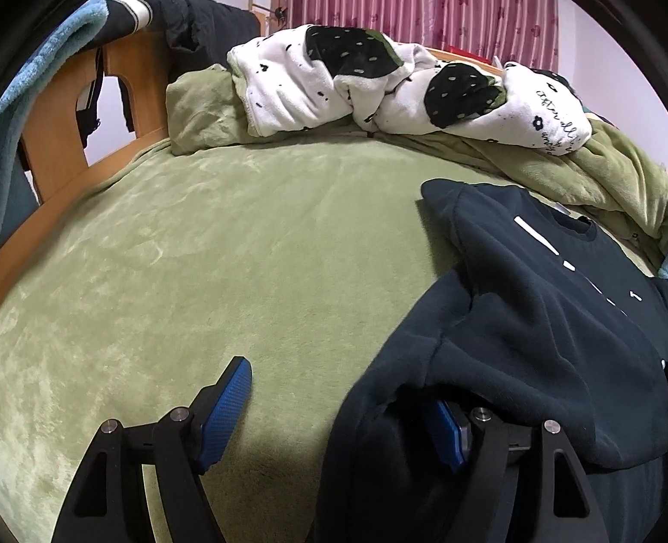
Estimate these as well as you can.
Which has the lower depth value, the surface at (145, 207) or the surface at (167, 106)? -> surface at (145, 207)
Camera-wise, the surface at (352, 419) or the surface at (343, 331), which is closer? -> surface at (352, 419)
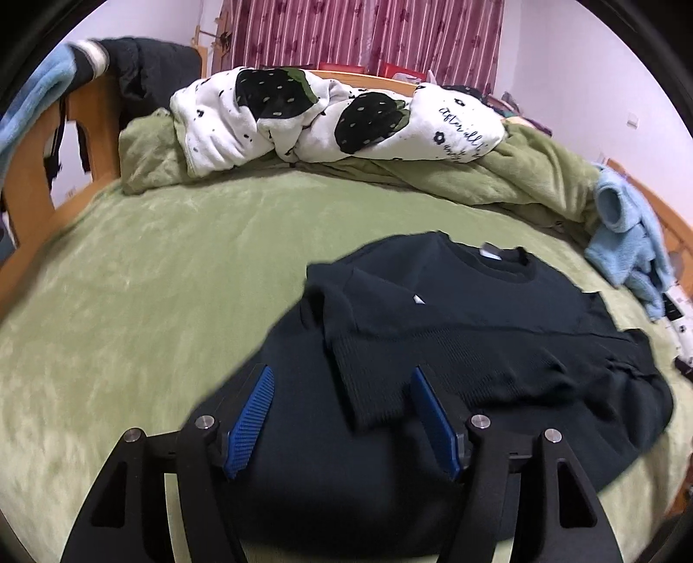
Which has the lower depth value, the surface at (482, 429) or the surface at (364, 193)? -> surface at (482, 429)
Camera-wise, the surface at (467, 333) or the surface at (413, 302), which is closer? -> surface at (467, 333)
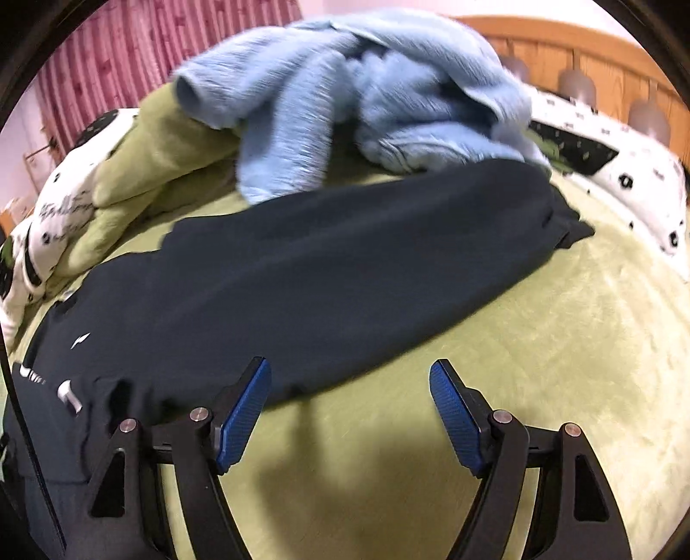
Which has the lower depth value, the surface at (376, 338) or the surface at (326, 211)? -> surface at (376, 338)
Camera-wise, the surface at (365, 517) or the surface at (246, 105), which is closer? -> surface at (365, 517)
